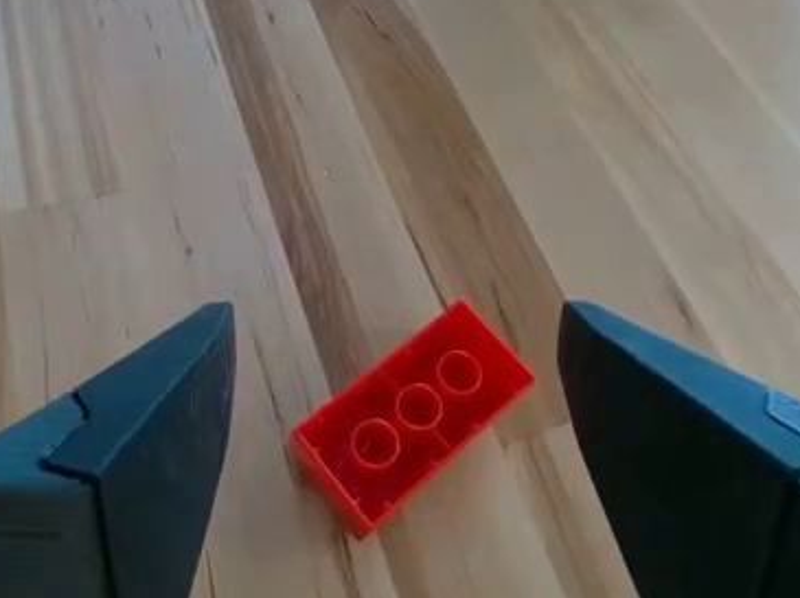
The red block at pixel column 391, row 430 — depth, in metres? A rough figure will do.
0.19 m
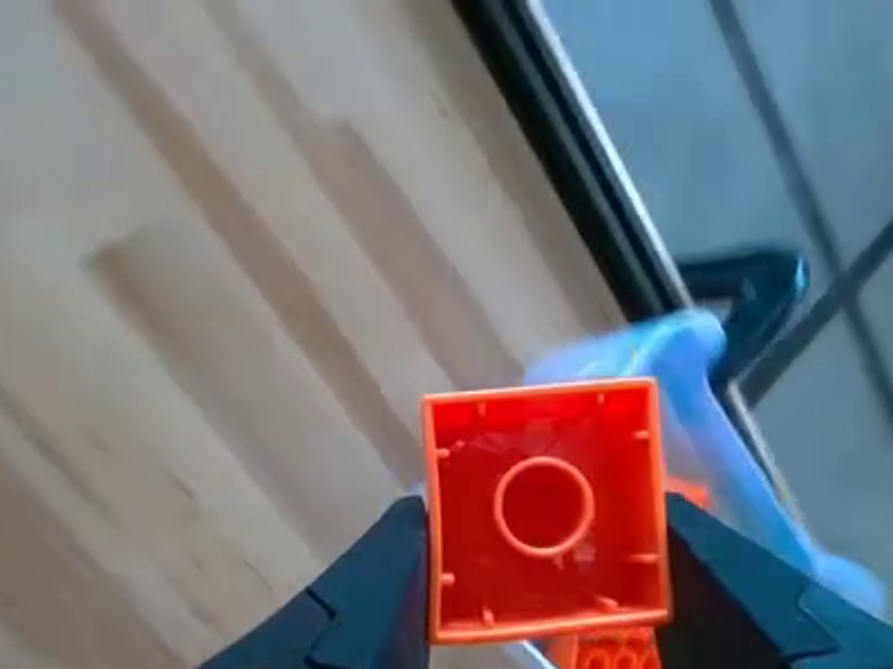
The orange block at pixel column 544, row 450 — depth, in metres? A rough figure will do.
0.10 m
